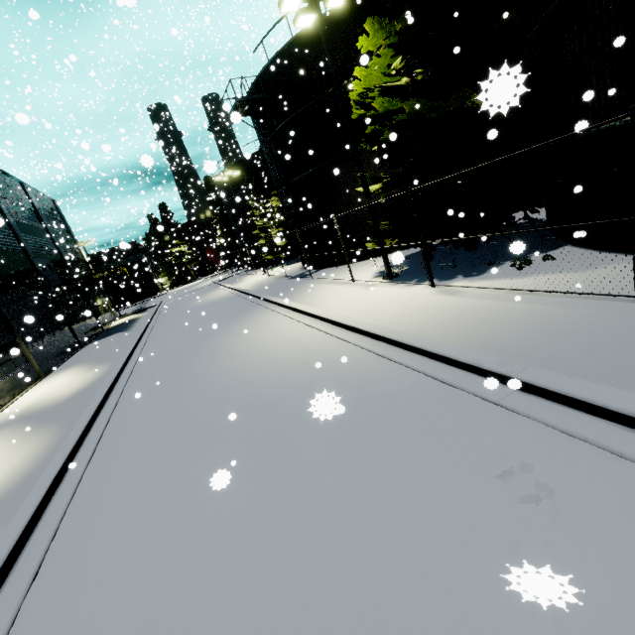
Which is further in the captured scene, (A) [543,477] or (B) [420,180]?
(B) [420,180]

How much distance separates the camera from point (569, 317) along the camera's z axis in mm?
5828

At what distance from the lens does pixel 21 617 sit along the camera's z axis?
3.84 m

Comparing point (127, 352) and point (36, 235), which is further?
point (36, 235)

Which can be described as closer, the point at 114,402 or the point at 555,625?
the point at 555,625

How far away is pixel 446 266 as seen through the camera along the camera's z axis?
1202 centimetres

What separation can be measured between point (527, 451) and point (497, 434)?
1.35 ft

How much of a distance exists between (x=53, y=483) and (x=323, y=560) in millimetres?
6063

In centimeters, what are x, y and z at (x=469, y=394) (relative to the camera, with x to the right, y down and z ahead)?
(236, 119, 493)

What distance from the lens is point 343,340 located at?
8742 millimetres

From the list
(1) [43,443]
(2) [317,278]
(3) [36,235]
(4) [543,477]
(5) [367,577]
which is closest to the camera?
(5) [367,577]

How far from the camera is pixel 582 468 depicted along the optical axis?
3.28 meters

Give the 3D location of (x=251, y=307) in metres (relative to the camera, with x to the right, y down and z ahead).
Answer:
(-3.79, -0.60, 18.22)

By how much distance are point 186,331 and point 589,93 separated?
17.9m

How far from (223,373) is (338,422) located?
5.16 metres

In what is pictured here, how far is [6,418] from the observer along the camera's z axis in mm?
12562

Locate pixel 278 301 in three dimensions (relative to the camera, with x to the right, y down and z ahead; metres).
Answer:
(-1.93, -0.81, 15.63)

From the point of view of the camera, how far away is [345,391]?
6.23m

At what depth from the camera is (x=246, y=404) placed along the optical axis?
711cm

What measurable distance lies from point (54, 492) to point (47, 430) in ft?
19.7

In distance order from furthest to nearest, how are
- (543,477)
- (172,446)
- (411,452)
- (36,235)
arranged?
(36,235) → (172,446) → (411,452) → (543,477)

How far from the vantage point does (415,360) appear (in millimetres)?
6293

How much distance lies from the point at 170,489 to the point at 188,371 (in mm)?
6053
